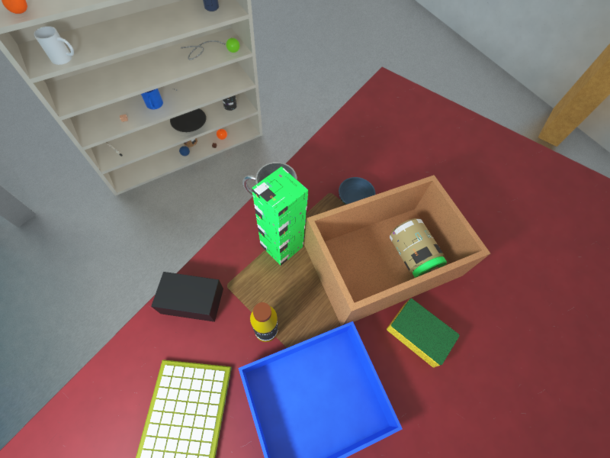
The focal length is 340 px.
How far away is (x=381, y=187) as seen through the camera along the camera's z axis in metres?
0.874

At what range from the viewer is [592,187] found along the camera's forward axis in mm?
905

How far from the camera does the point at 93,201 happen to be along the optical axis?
183.7 centimetres

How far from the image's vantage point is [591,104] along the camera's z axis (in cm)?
190.3

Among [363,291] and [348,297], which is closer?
[348,297]

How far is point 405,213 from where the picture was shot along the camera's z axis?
83.3 cm

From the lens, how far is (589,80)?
1831 millimetres

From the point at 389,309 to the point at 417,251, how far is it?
0.136 meters

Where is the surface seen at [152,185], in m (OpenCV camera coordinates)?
(-0.846, -0.238, 1.901)

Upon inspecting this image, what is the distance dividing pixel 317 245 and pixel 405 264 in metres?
0.229

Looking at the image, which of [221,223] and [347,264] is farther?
[221,223]

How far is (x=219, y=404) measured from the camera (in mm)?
613

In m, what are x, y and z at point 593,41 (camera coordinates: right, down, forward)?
(1.680, -1.090, 1.999)

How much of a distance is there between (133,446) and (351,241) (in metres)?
0.567

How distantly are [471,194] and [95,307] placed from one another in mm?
1612

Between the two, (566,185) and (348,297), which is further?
(566,185)

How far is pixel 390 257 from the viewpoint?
0.775m

